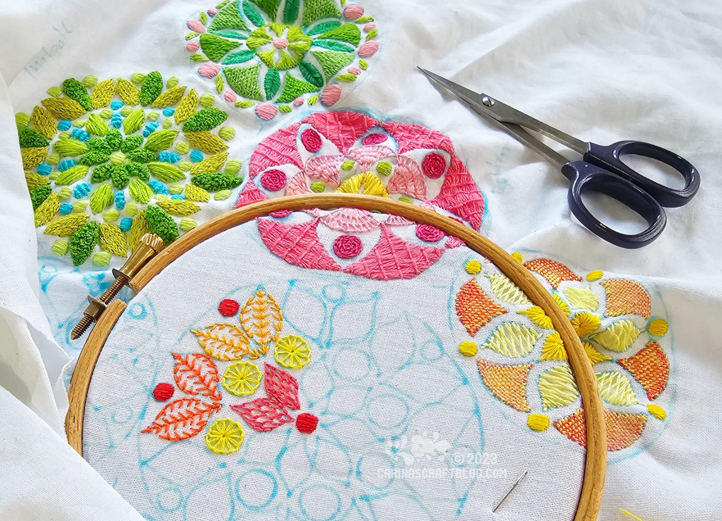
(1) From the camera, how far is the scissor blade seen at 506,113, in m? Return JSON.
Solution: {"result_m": 0.355}
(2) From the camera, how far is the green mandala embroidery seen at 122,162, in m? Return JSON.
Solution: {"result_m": 0.337}
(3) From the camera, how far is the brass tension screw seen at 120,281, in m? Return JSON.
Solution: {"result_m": 0.304}
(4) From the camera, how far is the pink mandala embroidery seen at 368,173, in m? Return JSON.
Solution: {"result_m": 0.337}
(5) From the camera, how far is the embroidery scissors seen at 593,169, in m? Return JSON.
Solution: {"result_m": 0.338}
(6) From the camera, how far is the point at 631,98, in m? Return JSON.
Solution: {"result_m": 0.364}
